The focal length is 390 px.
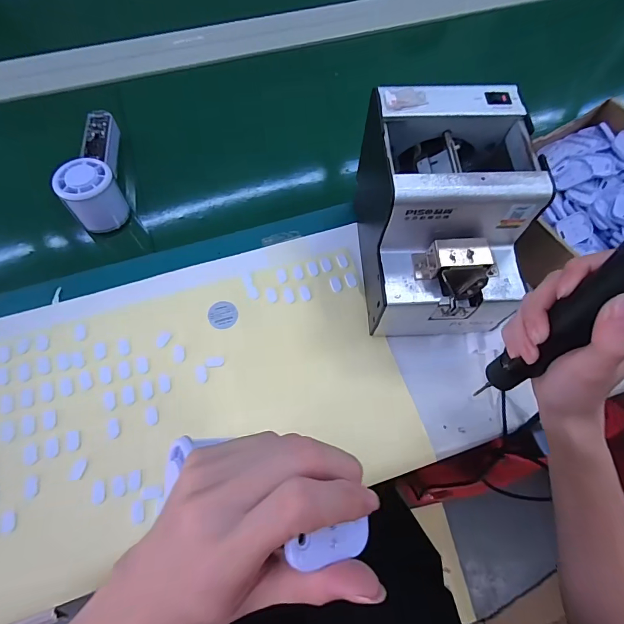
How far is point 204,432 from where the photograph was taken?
1.149 feet

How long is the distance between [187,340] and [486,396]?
11.68 inches

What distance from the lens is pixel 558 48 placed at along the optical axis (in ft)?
5.346

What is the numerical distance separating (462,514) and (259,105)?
3.531 ft

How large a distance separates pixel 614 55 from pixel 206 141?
5.350 feet

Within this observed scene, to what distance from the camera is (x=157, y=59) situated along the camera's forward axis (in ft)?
2.081

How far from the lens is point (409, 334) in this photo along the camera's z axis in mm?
389

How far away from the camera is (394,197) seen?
0.288 metres

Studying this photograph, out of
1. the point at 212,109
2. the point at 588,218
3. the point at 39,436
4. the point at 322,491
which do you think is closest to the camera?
the point at 322,491

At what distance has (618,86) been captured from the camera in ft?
4.810

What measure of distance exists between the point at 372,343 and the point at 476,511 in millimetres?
839

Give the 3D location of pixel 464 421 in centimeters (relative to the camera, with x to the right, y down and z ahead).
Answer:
(14.5, 10.4, 36.4)

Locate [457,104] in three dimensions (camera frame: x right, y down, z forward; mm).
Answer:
(120, -172, 324)

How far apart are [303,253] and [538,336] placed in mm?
249

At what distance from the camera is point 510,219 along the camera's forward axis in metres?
0.311

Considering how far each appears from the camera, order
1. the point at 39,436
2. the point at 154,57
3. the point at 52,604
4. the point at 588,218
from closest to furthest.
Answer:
the point at 52,604
the point at 39,436
the point at 588,218
the point at 154,57

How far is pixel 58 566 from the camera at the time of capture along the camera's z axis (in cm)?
30.5

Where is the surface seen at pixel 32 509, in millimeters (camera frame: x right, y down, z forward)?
(-234, 165, 320)

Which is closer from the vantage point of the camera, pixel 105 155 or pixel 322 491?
pixel 322 491

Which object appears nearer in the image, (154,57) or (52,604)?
(52,604)

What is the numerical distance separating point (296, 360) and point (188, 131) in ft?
1.758

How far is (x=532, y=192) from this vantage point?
11.40 inches
